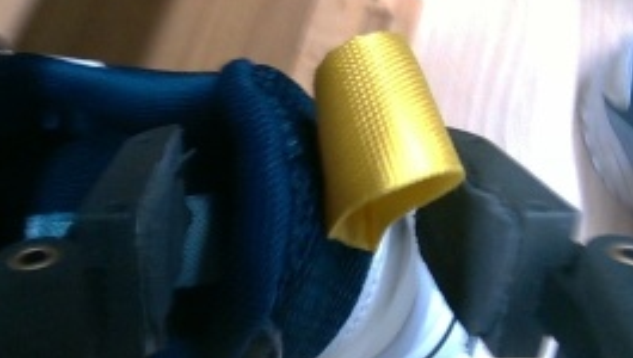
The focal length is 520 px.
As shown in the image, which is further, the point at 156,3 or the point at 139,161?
the point at 156,3

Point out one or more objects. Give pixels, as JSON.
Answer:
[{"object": "shoe", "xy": [244, 194]}]

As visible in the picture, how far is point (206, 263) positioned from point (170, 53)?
150 millimetres

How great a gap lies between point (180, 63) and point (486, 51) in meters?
0.27

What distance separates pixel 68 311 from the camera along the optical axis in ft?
0.20

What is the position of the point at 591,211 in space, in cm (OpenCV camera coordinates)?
(17.9, 2.1, 35.6)

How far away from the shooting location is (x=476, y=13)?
418 millimetres

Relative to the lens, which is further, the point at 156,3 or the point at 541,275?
the point at 156,3

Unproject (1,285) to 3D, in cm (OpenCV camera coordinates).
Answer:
(-4.2, 1.4, 6.5)

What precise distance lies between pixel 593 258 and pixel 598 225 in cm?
31.2

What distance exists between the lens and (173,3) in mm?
232

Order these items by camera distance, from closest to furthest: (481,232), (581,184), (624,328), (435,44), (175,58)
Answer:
(624,328) < (481,232) < (175,58) < (581,184) < (435,44)

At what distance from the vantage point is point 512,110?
1.268ft

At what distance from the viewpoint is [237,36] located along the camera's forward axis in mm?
222

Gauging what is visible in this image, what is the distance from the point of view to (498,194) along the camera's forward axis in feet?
0.28

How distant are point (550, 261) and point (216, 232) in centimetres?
6.1

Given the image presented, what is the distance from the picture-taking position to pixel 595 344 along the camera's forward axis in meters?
0.07

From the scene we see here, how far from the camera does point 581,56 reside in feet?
1.30
